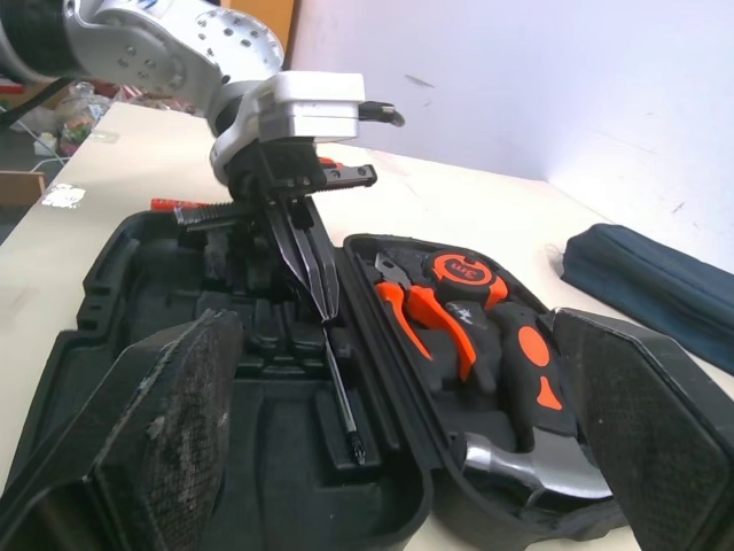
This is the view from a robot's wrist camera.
the surface at (147, 323) → the surface at (153, 293) length: 2.7 centimetres.
camera-to-surface at (153, 293) distance: 24.8 centimetres.
the surface at (16, 286) depth value: 24.1 centimetres.
